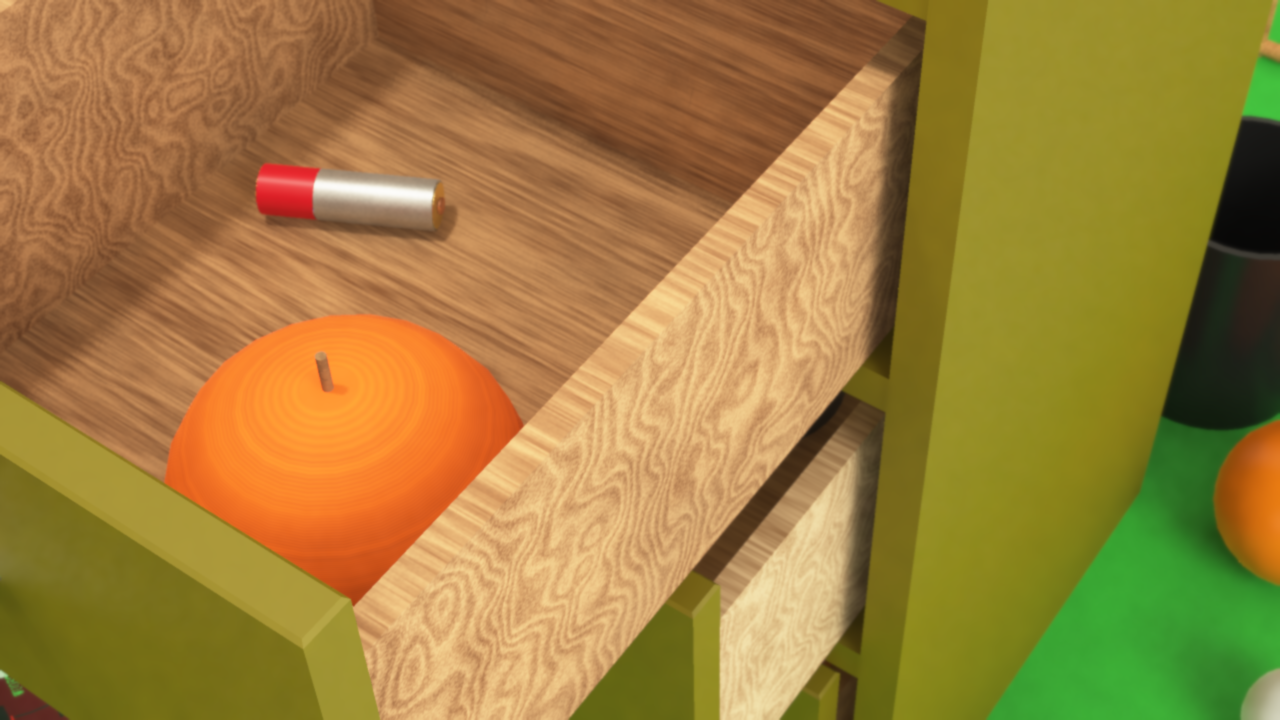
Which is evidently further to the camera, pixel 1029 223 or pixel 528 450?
pixel 1029 223

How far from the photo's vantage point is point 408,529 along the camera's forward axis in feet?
1.326

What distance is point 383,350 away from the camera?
0.422m

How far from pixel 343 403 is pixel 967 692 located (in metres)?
0.364

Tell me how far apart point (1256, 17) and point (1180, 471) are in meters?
0.265

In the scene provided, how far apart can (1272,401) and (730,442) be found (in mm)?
457

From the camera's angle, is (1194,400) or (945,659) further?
(1194,400)

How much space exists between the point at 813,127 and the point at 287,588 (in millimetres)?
168

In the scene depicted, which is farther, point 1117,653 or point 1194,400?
point 1194,400

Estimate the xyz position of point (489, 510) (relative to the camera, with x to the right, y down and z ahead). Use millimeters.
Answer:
(-28, 28, 371)

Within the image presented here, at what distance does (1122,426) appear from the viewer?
73.4 cm

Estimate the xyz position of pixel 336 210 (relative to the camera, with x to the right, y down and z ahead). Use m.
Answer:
(-0.083, -0.041, 0.542)

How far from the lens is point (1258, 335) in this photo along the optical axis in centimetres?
80.4

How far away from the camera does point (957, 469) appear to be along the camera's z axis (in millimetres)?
556

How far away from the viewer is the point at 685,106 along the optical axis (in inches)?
21.13

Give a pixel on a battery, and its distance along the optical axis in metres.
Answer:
(350, 197), 0.540 metres

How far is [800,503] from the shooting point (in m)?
0.533

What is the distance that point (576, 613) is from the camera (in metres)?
0.426
